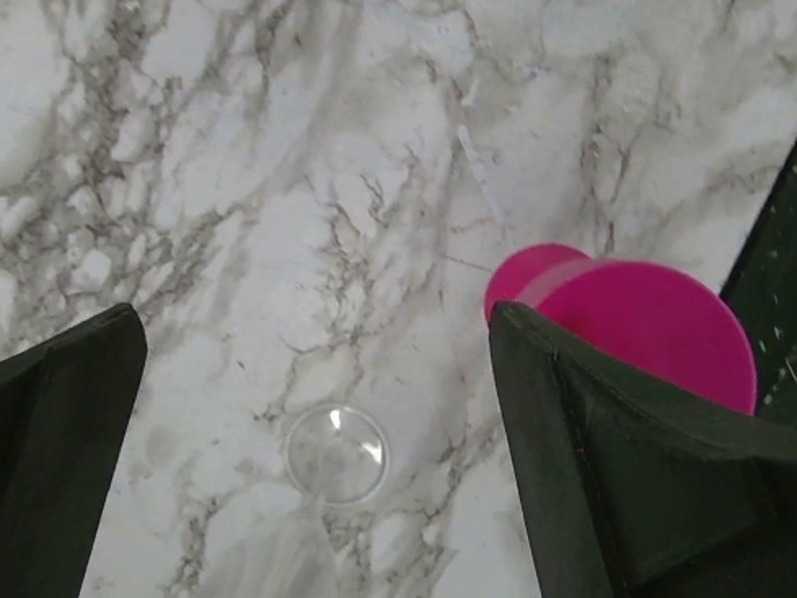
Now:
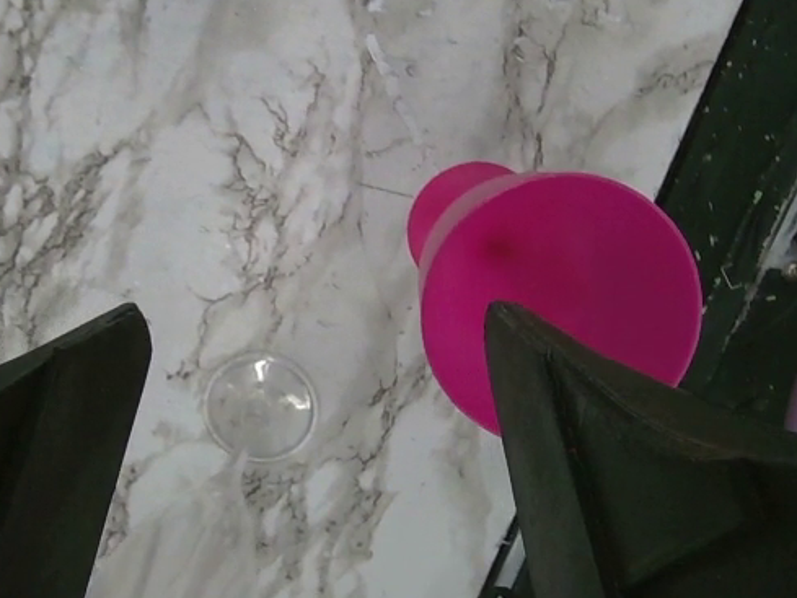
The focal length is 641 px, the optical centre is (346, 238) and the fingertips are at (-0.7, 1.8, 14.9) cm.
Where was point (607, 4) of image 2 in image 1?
[679, 109]
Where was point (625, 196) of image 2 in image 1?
[685, 283]
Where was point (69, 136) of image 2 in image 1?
[191, 196]
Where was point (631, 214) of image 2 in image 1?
[691, 299]
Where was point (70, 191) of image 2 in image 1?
[187, 244]
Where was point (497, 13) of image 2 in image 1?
[578, 113]
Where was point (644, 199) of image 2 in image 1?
[703, 286]
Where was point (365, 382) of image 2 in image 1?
[436, 439]
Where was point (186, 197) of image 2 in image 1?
[287, 257]
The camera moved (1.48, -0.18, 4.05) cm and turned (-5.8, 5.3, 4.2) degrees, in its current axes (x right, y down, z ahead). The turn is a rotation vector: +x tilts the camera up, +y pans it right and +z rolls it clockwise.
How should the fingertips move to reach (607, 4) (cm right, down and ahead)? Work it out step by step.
Match in image 1: (679, 109)
Lens distortion: small, but the parallax is too slight for a reliable depth
Estimated depth ~ 32.5 cm
Right of the camera ~ 13.3 cm
Down from the camera ~ -12.0 cm
From the fingertips = (right, down, depth) - fingertips = (13.3, -12.0, 32.5) - (-0.7, 1.8, 14.9) = (14.0, -13.8, 17.6) cm
Would the fingertips close on that exact spot? no
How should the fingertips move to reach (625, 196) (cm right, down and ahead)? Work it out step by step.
Match in image 1: (685, 283)
Lens distortion: small, but the parallax is too slight for a reliable depth
Estimated depth ~ 17.7 cm
Right of the camera = (x - centre x) * depth / focal length = (625 - 346) * 17.7 / 641 = 7.7 cm
Down from the camera = (y - centre y) * depth / focal length = (196 - 238) * 17.7 / 641 = -1.2 cm
From the fingertips = (right, down, depth) - fingertips = (7.7, -1.2, 17.7) - (-0.7, 1.8, 14.9) = (8.4, -3.0, 2.8) cm
Would the fingertips close on that exact spot? no
